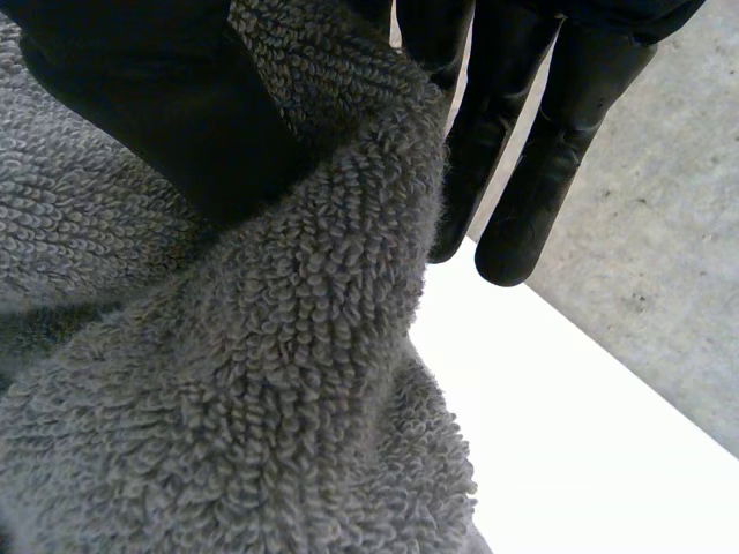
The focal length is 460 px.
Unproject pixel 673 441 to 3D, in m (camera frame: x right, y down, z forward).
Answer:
(0.318, 0.174, 0.464)

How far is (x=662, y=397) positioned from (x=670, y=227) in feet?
0.67

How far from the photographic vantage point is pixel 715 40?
48.4 centimetres

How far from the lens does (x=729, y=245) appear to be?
1.630ft

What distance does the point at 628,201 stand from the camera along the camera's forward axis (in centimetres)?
54.4

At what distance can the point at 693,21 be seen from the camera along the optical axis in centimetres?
49.2

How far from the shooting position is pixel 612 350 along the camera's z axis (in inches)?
22.50

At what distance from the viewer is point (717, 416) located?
1.703 ft

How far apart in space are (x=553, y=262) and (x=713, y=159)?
0.20m

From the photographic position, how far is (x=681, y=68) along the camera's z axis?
502mm

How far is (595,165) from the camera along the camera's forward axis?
55.9cm

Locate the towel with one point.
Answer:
(267, 382)

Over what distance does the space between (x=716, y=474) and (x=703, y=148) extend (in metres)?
0.35

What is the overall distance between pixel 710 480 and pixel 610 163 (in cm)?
35.6

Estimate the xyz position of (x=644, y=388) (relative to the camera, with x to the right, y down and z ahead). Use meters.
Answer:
(0.332, 0.137, 0.535)
